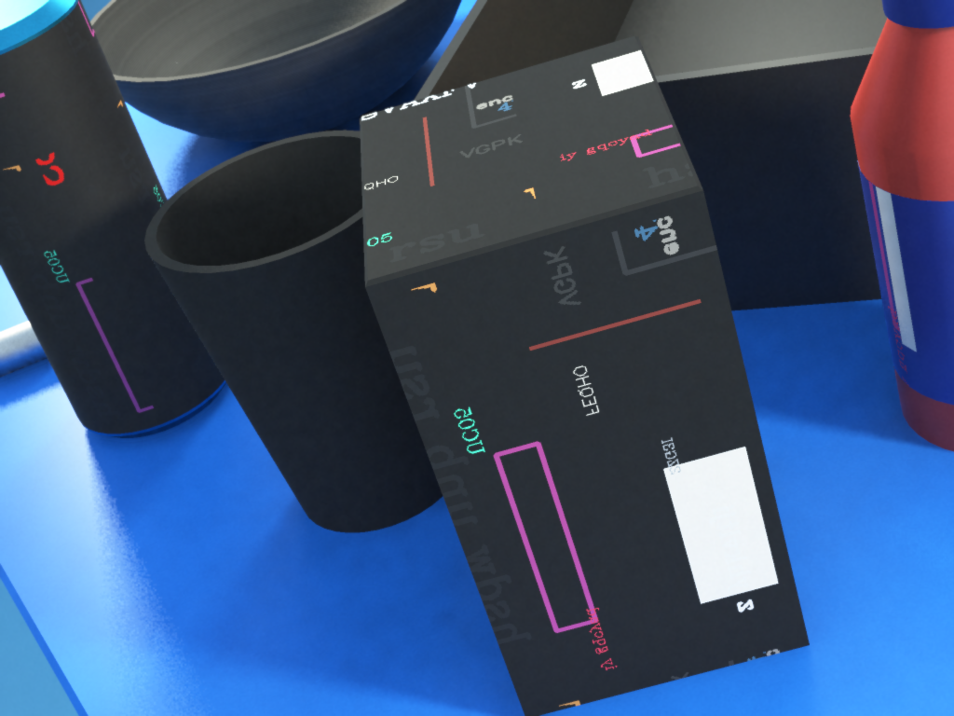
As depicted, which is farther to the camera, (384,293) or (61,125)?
(61,125)

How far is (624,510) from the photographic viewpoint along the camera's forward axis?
340 millimetres

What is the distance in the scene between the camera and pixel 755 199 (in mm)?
457

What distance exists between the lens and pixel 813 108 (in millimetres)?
436

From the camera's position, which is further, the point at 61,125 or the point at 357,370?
the point at 61,125

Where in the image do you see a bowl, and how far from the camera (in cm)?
(273,84), 61.3 cm

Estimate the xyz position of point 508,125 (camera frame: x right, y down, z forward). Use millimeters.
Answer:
(7, -48, 346)

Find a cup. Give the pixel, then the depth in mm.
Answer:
(298, 324), 398 mm

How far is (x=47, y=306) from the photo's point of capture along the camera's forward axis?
1.595ft

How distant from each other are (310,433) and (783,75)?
0.154m

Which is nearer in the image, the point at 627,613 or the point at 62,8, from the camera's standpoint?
the point at 627,613

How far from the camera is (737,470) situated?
1.104ft

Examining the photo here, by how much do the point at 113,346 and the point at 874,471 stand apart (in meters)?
0.224

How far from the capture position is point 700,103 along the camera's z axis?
0.444m

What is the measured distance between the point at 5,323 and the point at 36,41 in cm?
18.4

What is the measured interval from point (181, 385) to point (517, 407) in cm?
20.6

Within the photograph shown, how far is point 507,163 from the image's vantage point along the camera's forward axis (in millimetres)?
331

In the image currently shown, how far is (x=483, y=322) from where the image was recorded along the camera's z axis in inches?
12.34

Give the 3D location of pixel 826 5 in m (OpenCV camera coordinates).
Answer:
(0.132, -0.133, 0.628)
